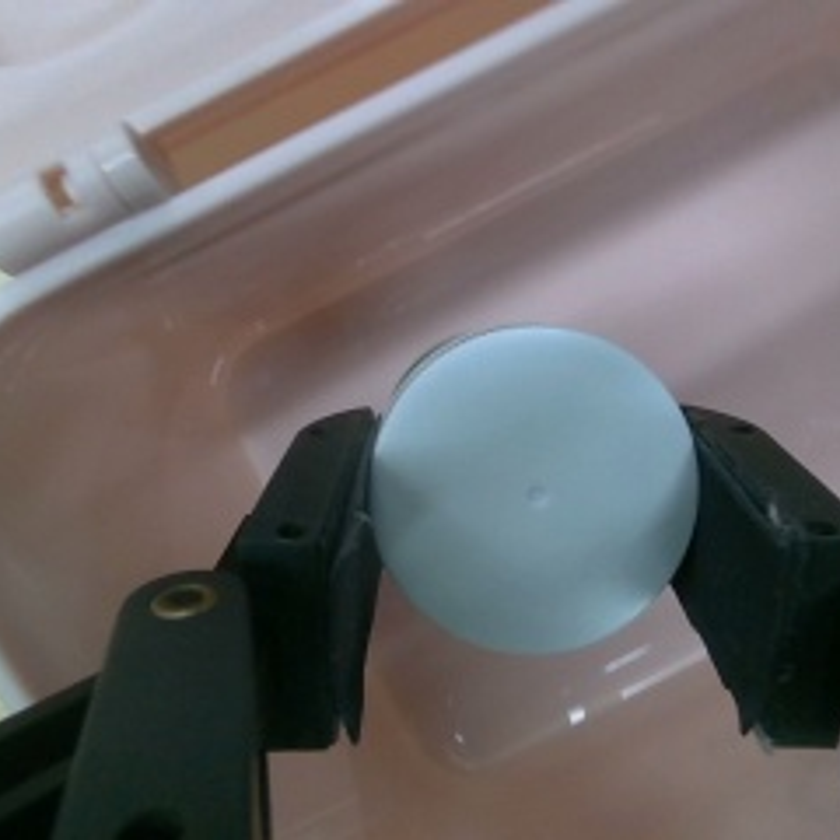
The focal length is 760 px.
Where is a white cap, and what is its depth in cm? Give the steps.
Pixel: (537, 467)
Edge pixels: (372, 490), (698, 490)
Apparent size = 698 − 372 = 326 px
Real size ≈ 3.9 cm
Depth = focal length × real size ÷ apparent size = 760 × 3.9 ÷ 326 = 9.1 cm
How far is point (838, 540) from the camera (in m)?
0.071
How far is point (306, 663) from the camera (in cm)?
7.5
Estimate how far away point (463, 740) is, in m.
0.227
